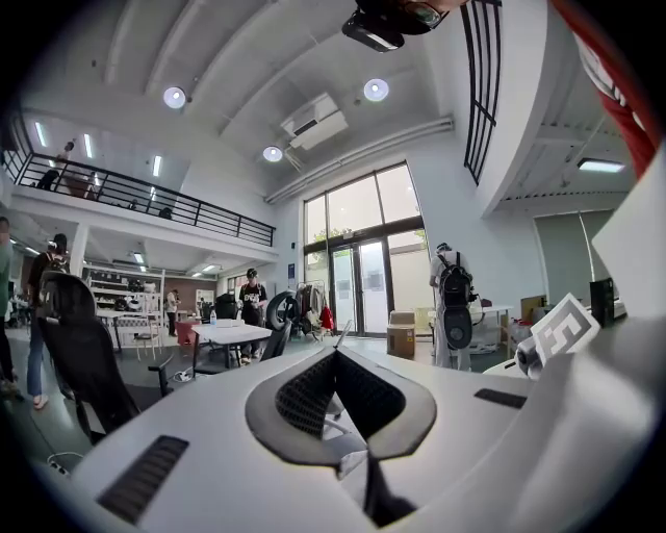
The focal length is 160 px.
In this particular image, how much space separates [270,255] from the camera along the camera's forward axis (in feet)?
16.828

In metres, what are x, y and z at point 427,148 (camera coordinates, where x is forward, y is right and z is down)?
(3.130, 2.455, -3.178)

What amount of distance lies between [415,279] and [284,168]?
5830 millimetres

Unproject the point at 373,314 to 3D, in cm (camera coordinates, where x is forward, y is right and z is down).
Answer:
(391.4, 103.1, 118.6)

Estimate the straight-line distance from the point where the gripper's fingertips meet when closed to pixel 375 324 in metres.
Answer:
4.144

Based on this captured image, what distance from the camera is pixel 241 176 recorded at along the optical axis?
4.534m

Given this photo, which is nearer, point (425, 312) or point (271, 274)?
point (425, 312)

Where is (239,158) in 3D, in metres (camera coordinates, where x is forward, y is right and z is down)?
(4.356, -3.296, -3.910)

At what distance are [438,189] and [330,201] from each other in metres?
3.153

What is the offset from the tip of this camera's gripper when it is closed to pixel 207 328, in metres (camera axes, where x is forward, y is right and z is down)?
(1.480, -1.590, 0.691)

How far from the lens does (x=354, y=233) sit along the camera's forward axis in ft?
13.974

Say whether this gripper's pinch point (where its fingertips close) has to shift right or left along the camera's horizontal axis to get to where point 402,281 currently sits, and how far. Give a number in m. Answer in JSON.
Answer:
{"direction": "right", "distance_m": 1.667}

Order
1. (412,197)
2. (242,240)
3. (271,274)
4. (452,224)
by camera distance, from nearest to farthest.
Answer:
1. (452,224)
2. (412,197)
3. (242,240)
4. (271,274)

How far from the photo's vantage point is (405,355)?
8.373 feet

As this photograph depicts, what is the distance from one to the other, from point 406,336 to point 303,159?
236.55 inches

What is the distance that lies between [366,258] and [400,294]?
125.7 centimetres

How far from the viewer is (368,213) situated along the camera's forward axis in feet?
13.575

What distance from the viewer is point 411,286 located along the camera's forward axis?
3.500 meters

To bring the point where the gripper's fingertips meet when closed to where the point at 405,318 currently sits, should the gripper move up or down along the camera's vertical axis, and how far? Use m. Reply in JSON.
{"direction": "down", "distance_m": 0.961}

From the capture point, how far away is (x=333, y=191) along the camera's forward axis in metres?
4.804

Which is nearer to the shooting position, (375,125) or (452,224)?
(452,224)

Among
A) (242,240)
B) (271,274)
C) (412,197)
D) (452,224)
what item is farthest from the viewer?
(271,274)

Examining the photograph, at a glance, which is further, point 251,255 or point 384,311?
point 251,255

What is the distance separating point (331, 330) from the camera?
4286 millimetres

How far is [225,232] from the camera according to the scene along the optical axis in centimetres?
414.8

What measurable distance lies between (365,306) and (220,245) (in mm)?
4321

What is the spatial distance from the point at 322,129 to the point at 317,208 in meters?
2.417
